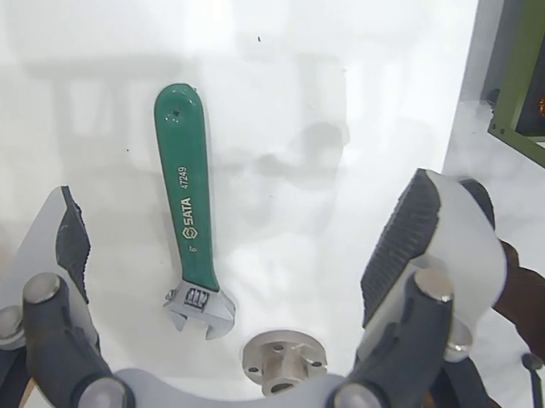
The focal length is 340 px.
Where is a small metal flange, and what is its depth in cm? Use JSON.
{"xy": [285, 364], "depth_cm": 20.8}
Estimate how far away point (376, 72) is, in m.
0.130
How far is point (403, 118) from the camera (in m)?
0.138
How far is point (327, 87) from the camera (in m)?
0.135
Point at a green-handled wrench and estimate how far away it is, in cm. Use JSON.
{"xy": [185, 197], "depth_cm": 16.0}
